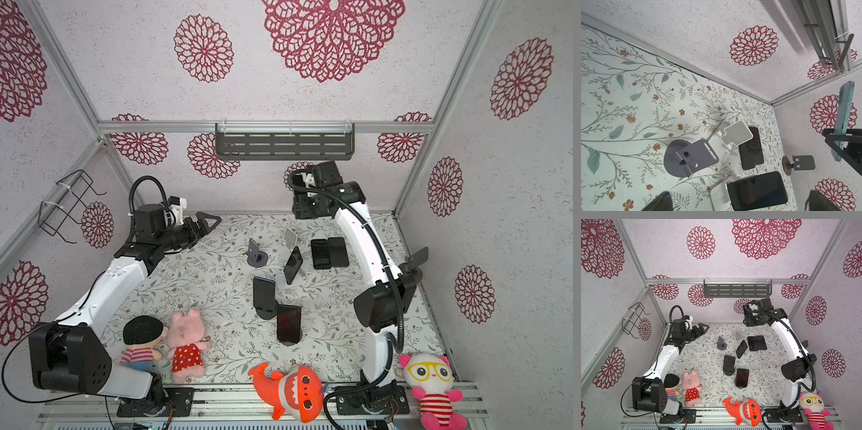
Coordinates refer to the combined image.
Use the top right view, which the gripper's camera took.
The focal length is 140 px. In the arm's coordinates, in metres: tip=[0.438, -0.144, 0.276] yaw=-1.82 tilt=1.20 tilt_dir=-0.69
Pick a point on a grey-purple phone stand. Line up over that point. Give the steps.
Grey-purple phone stand: at (691, 156)
Spot straight below the gripper: (621, 206)
Error right in the picture ≈ 0.077 m
Error up in the picture ≈ 0.084 m
Picture right, in the arm's axes = (cos(yaw), sin(yaw)) = (cos(-1.82), sin(-1.82)) = (-0.247, -0.969)
Picture up, in the arm's axes = (-sin(yaw), cos(yaw)) = (0.969, -0.247)
Move = error right · picture right + error up · picture up = 0.077 · (-0.247, -0.969) + 0.084 · (0.969, -0.247) = (0.062, -0.095) m
Target = tip + move = (0.438, -0.144) + (0.062, -0.095) = (0.500, -0.239) m
Length of the move = √(0.062² + (-0.095)²) = 0.113 m
Already lined up (within 0.02 m)? 0.113 ≥ 0.02, so no
